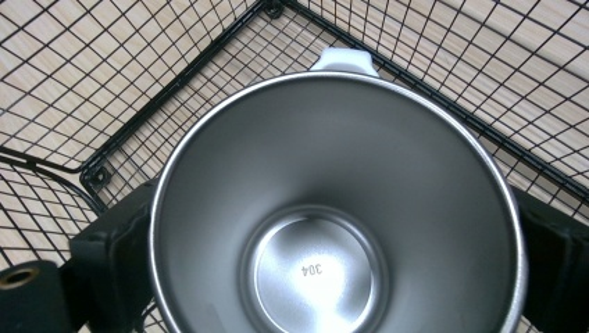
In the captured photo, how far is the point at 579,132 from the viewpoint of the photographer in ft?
0.597

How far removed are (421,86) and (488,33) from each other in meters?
0.064

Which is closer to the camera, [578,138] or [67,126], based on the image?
[578,138]

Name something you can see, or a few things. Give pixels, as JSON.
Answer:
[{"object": "cup", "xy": [334, 174]}]

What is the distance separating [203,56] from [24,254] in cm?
18.3

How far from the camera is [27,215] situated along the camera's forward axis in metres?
0.209

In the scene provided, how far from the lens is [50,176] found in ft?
0.619

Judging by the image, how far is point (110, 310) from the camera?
5.8 centimetres

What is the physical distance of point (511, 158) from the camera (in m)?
0.182

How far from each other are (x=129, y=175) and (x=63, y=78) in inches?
4.21

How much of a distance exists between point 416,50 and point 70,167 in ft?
0.843

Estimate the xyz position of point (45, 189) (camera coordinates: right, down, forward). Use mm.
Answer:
(-176, 16, 211)

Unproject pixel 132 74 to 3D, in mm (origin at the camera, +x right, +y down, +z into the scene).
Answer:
(-123, -70, 228)

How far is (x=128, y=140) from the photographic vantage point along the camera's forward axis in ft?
0.700

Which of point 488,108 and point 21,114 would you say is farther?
point 21,114

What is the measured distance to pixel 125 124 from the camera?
0.213m

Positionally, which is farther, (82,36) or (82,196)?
(82,36)

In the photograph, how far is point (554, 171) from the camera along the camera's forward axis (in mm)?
176
